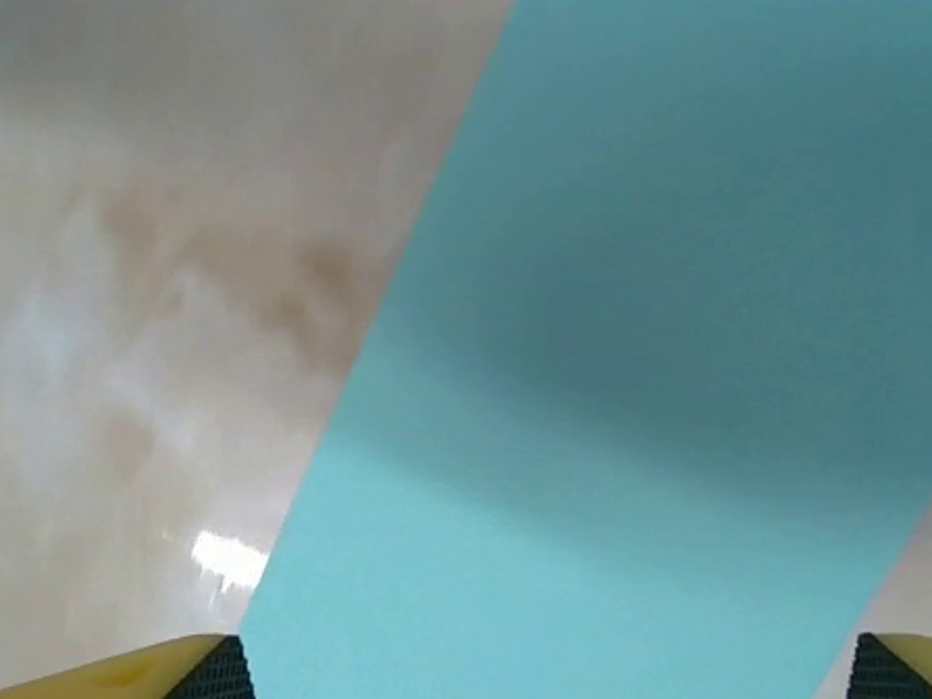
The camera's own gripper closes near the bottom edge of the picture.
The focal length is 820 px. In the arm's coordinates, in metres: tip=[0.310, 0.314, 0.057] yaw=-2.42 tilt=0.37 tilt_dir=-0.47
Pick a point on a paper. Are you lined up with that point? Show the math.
Paper: at (714, 377)
Going straight down, the gripper lands at: (590, 542)
Offset right in the picture ≈ 0.021 m
Offset up in the picture ≈ 0.028 m
Picture right, in the arm's axes = (cos(yaw), sin(yaw)) = (cos(-2.42), sin(-2.42)) = (-0.751, -0.661)
Picture up, in the arm's axes = (-sin(yaw), cos(yaw)) = (0.661, -0.751)
Move = offset right * picture right + offset up * picture up = 0.021 * (-0.751, -0.661) + 0.028 * (0.661, -0.751) = (0.003, -0.035) m
Target = tip + move = (0.310, 0.314) + (0.003, -0.035) = (0.313, 0.279) m
Distance to move = sqrt(0.003^2 + (-0.035)^2) = 0.035 m
Lined up (within 0.02 m)? 0.035 >= 0.02, so no
